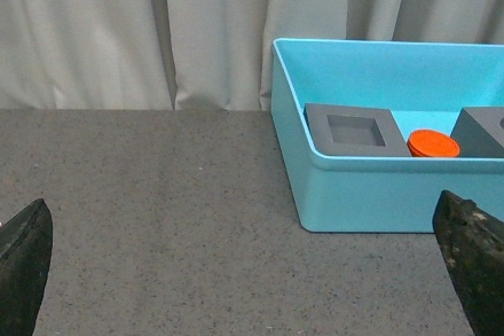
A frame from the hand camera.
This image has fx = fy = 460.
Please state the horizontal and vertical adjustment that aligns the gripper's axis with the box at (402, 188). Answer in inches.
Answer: Move 6.9 inches to the right and 7.2 inches down.
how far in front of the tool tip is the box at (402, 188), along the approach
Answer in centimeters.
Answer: The box at (402, 188) is 24.3 centimeters ahead.
